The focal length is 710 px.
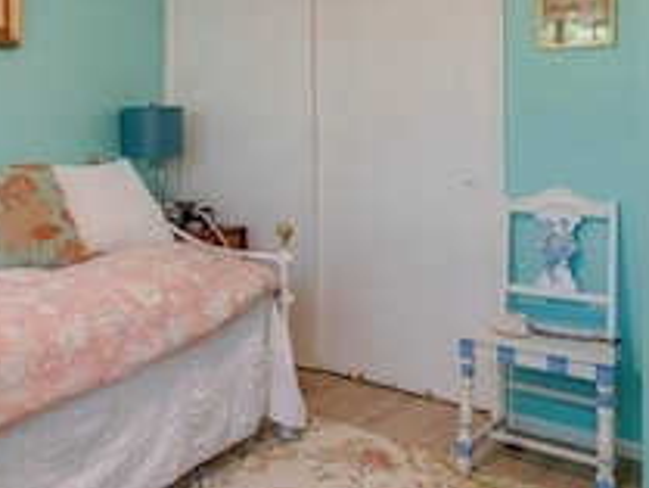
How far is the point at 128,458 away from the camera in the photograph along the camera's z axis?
2.20 meters

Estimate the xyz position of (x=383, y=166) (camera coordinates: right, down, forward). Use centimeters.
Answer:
(22, -37, 352)

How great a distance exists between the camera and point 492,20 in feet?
10.4

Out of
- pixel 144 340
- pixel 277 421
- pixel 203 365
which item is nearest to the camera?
pixel 144 340

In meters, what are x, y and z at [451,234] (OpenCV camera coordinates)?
(0.47, -0.07, 3.44)

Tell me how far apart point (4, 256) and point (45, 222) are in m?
0.22

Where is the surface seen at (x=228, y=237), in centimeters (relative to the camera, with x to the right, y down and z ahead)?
(-50, -3, 361)

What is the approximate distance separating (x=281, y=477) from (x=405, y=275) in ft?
4.02

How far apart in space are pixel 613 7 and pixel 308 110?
1258mm

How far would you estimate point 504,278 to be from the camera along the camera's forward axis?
3253 millimetres

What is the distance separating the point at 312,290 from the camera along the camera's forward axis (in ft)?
12.3

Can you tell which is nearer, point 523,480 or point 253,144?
point 523,480

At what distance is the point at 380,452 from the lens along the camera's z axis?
2947 millimetres

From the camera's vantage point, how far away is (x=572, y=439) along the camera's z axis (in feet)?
10.9

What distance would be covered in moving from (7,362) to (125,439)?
60cm

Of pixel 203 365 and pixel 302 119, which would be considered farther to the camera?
pixel 302 119

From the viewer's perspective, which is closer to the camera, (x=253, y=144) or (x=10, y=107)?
(x=10, y=107)

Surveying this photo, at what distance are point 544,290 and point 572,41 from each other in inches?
37.2

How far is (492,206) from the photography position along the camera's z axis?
330 cm

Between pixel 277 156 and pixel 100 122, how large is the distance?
0.91m

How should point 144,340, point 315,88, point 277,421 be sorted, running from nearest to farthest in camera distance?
1. point 144,340
2. point 277,421
3. point 315,88

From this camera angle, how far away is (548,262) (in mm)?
3204

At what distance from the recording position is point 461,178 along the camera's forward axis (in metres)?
3.38
